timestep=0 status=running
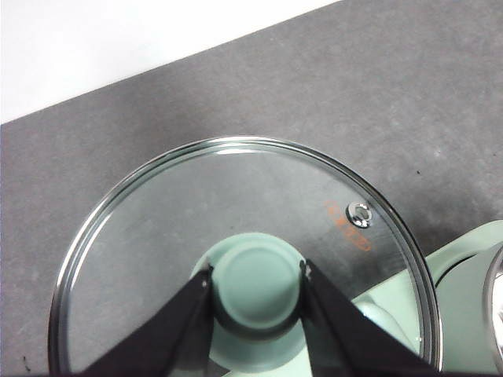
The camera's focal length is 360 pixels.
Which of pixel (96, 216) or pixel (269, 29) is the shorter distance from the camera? pixel (96, 216)
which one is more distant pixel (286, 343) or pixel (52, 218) pixel (52, 218)
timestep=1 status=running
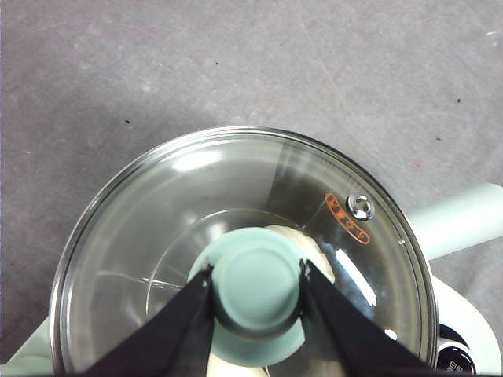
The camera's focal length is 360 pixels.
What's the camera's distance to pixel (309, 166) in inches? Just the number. 6.8
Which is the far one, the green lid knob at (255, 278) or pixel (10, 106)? pixel (10, 106)
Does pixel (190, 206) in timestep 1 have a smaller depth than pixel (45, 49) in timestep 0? Yes.
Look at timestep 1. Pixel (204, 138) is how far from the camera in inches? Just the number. 6.6
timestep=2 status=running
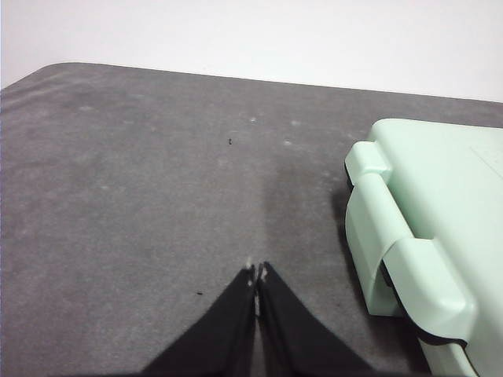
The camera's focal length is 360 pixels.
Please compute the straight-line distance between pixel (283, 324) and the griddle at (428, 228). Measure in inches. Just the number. 6.4
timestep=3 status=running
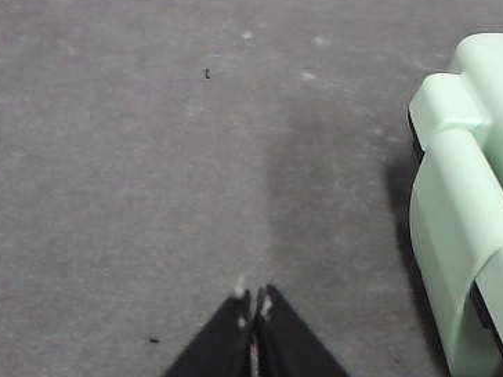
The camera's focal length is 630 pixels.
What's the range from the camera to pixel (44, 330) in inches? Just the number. 10.1
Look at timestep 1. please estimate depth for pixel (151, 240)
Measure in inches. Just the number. 6.7
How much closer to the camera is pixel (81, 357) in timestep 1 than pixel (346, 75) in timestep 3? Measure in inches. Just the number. 12.9
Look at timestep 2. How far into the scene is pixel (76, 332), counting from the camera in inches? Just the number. 8.6
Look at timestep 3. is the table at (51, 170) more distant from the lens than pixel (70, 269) Yes.
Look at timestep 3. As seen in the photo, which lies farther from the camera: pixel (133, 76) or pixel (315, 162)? pixel (133, 76)
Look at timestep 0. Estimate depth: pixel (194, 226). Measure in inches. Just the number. 15.2
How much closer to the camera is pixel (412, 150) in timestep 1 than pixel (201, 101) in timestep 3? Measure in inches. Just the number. 2.9
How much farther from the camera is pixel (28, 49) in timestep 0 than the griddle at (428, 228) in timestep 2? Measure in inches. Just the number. 6.1
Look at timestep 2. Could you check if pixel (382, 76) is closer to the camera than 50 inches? Yes.
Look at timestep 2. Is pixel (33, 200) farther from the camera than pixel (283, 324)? Yes.
